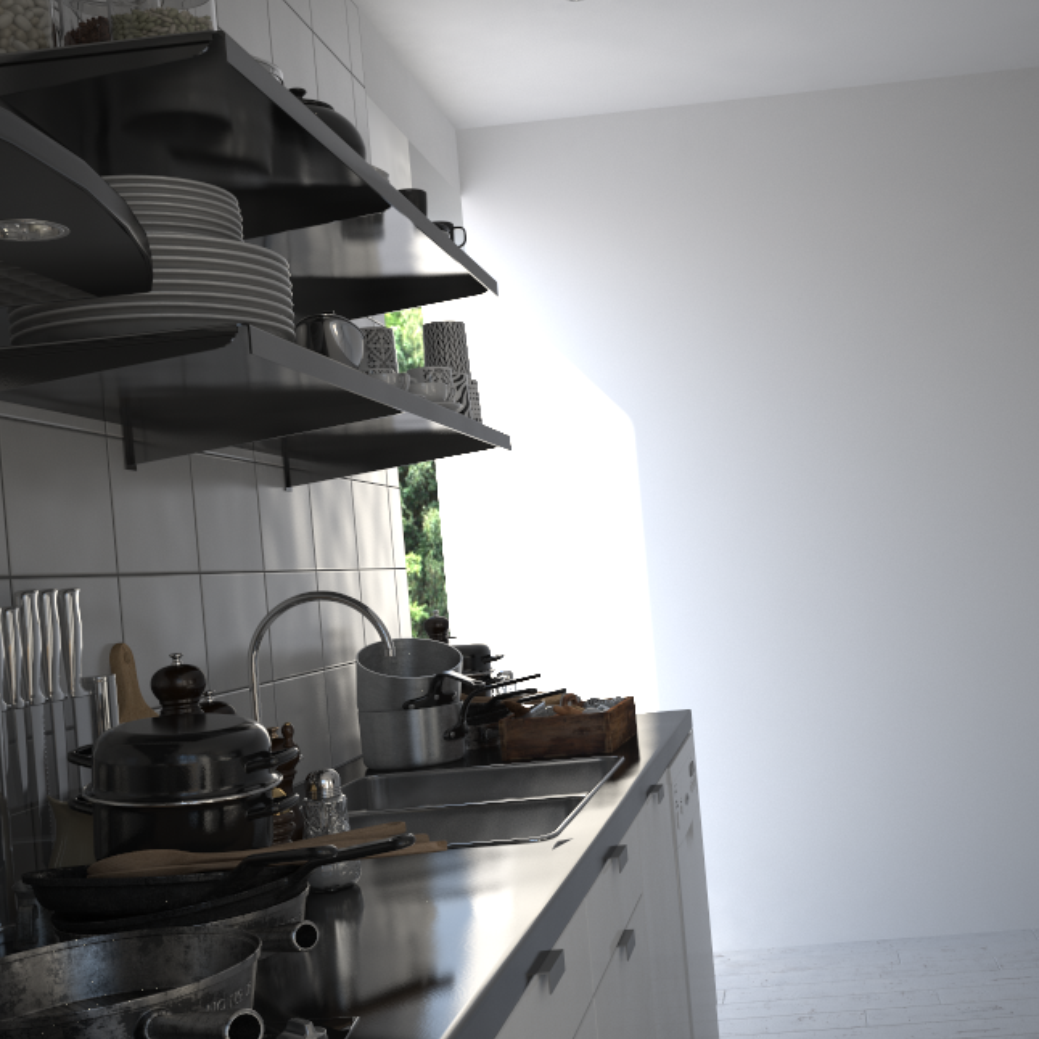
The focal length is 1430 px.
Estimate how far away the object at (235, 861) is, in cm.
135.4
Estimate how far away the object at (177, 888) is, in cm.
135.1
